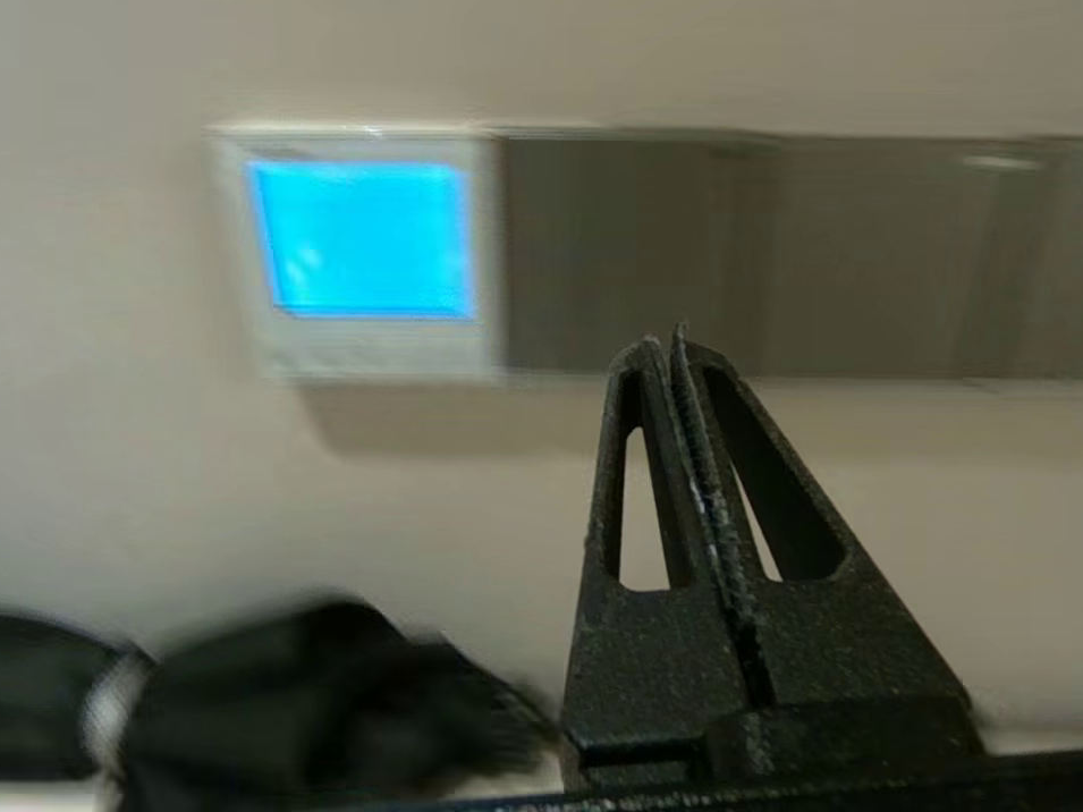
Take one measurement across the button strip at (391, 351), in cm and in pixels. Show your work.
Real size ~ 7.7 cm
Edge pixels: (268, 351), (488, 351)
Size in the image = 488 - 268 = 220 px
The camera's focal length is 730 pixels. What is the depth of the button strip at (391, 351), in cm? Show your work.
Depth = focal length * real size / size in the image = 730 * 7.7 / 220 = 25.6 cm
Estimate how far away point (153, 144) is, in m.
0.244
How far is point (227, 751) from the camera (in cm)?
27.2
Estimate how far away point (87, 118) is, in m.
0.241
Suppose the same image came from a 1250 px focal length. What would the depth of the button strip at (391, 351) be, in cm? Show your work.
Depth = focal length * real size / size in the image = 1250 * 7.7 / 220 = 43.8 cm
